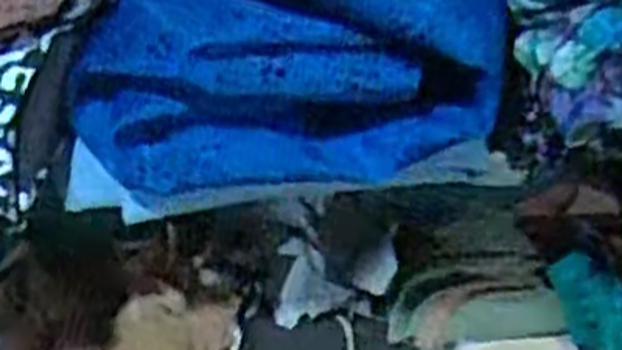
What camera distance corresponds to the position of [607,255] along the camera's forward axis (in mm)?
916

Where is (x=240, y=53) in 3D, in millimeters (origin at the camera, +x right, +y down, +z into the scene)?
(-41, -70, 603)

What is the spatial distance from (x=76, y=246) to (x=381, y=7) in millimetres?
439

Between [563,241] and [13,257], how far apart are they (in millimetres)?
467

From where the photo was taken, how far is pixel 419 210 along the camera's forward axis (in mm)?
913

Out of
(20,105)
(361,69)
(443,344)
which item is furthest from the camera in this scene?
(443,344)

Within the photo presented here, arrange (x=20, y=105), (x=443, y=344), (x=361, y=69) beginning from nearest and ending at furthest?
(x=361, y=69)
(x=20, y=105)
(x=443, y=344)

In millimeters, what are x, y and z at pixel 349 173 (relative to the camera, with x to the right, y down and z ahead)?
(22, -1, 647)

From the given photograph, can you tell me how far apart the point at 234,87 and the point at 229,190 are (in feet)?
0.269

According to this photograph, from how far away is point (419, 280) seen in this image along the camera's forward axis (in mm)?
866

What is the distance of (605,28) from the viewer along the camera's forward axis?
610mm

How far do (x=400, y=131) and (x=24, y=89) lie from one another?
241 mm

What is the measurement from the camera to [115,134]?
2.199 feet

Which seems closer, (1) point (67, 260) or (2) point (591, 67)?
(2) point (591, 67)

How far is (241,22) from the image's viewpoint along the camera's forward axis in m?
0.609

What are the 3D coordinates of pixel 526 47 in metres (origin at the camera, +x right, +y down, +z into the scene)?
(0.123, -0.074, 0.622)

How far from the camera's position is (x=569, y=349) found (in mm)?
851

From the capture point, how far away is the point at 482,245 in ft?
2.901

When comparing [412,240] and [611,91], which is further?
[412,240]

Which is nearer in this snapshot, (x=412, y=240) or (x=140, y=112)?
(x=140, y=112)

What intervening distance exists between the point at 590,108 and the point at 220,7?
0.218 metres

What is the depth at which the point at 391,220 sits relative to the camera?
0.919 m

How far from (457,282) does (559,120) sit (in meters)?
0.266
